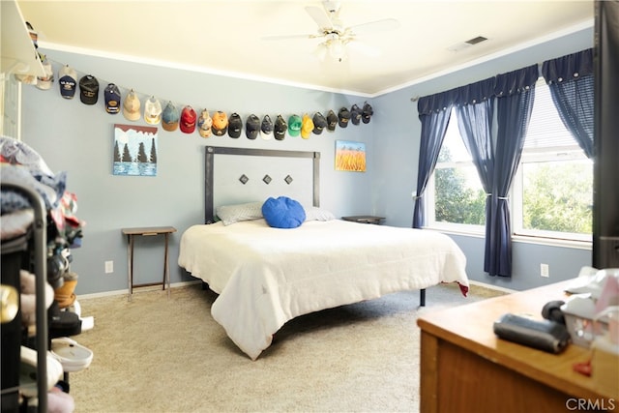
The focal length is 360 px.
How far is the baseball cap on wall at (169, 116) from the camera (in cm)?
388.9
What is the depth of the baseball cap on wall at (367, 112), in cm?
515.6
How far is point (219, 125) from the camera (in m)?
4.164
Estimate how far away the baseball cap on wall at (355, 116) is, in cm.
509.8
